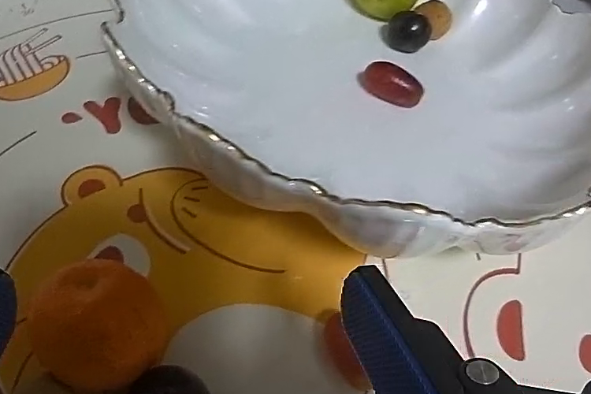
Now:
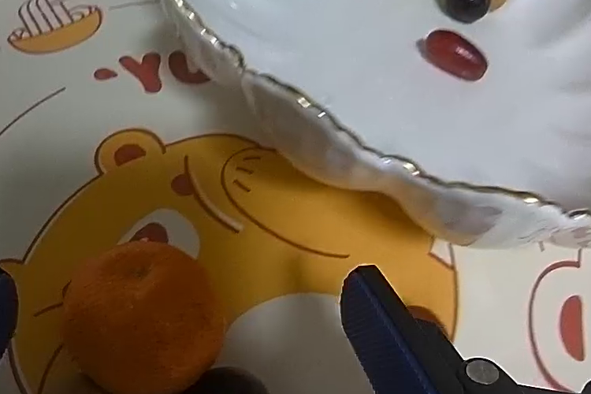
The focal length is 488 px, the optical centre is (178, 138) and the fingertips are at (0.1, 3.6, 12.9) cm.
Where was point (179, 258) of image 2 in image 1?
[123, 271]
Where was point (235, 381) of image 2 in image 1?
[172, 374]
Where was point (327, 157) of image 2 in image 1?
[241, 183]
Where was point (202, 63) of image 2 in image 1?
[147, 107]
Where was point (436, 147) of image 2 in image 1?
[367, 170]
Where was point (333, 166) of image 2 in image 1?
[249, 191]
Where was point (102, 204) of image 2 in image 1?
[66, 231]
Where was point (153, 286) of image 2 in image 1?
[100, 294]
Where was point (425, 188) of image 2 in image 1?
[329, 206]
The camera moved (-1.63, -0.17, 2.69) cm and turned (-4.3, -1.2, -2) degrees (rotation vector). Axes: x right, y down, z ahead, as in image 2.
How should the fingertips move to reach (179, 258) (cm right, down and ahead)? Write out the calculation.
In image 1: (123, 271)
Lens distortion: small
With the camera's turn undone = (123, 271) rotated by (4.3, 1.2, 2) degrees = (130, 230)
Shift in x = 130 - 179 = -49 px
Pixels from centre = 130 - 178 = -48 px
Depth = (focal length * move right - pixels from centre * move ahead) / shift = (488 * (-1.63) - (-48) * 2.69) / (-49) = (-795.44 - (-129.12)) / (-49) = -666.32 / (-49) = 13.6 cm
Right of the camera = (x - centre x) * depth / focal length = (179 - 178) * 13.6 / 488 = 0.0 cm
Down from the camera = (y - centre y) * depth / focal length = (258 - 138) * 13.6 / 488 = 3.3 cm
Offset = (right, down, depth) - fingertips = (0.0, 3.3, 13.6) - (0.1, 3.6, 12.9) = (-0.1, -0.3, 0.7) cm
Would closing now pinch that exact spot? maybe
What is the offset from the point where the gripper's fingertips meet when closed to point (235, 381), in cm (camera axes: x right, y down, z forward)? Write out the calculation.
In image 1: (172, 374)
Lens distortion: too large to triangulate
Depth by eye ~ 11.8 cm
Right of the camera ~ 1.5 cm
Down from the camera ~ 6.5 cm
Offset = (right, down, depth) - fingertips = (1.5, 6.5, 11.8) - (0.1, 3.6, 12.9) = (1.4, 2.9, -1.1) cm
Would closing now pinch that exact spot? no
